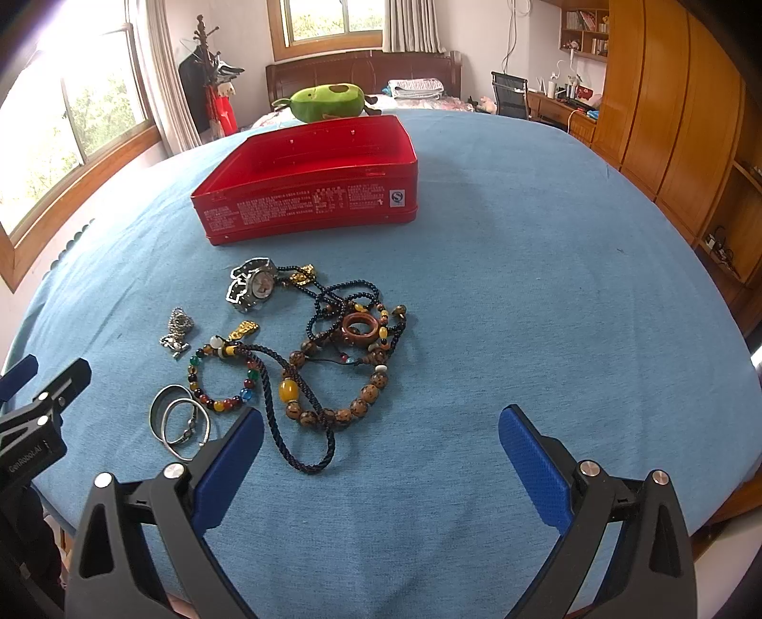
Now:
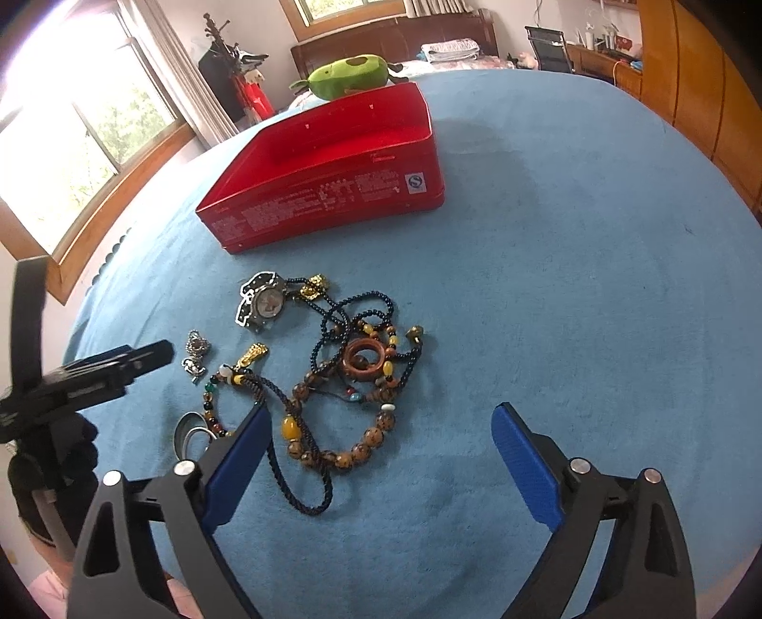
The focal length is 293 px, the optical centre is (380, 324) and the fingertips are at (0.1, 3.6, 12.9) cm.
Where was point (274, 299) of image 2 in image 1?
[267, 282]
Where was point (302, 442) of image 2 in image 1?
[300, 402]
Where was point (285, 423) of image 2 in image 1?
[283, 386]
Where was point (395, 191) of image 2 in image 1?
[379, 203]
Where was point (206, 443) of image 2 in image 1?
[190, 415]
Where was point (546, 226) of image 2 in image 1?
[501, 243]
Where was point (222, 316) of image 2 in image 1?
[206, 299]
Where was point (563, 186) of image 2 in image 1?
[515, 215]
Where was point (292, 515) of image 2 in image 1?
[290, 477]
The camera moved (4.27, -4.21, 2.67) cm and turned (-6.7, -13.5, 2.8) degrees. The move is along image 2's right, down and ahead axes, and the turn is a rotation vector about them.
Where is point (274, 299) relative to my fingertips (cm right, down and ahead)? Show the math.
Same point in image 1: (267, 282)
Lens distortion: small
Corrected for the turn = (267, 282) rotated by (6.7, 13.5, -2.8) degrees = (337, 254)
Parallax in x = 337 - 274 = 63 px
Pixels from centre = 337 - 380 = -43 px
Depth = (focal length * move right - pixels from centre * move ahead) / parallax = (293 * 4.27 - (-43) * 2.67) / 63 = (1251.11 - (-114.81)) / 63 = 1365.92 / 63 = 21.7 cm
Right of the camera ≈ -8.2 cm
Down from the camera ≈ -2.0 cm
From the fingertips = (right, down, depth) - fingertips = (-8.2, -2.0, 21.7) - (0.1, 3.6, 12.9) = (-8.3, -5.6, 8.8) cm
Between the fingers? no
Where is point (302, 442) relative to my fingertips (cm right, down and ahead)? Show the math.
Same point in image 1: (300, 402)
Lens distortion: small
Corrected for the turn = (300, 402) rotated by (6.7, 13.5, -2.8) degrees = (375, 366)
Parallax in y = 366 - 442 = -76 px
Pixels from centre = 366 - 324 = 42 px
Depth = (focal length * move down - pixels from centre * move ahead) / parallax = (293 * (-4.21) - 42 * 2.67) / (-76) = (-1233.53 - 112.14) / (-76) = -1345.67 / (-76) = 17.7 cm
Right of the camera ≈ -5.1 cm
Down from the camera ≈ 7.7 cm
From the fingertips = (right, down, depth) - fingertips = (-5.1, 7.7, 17.7) - (0.1, 3.6, 12.9) = (-5.2, 4.1, 4.8) cm
Between the fingers? no
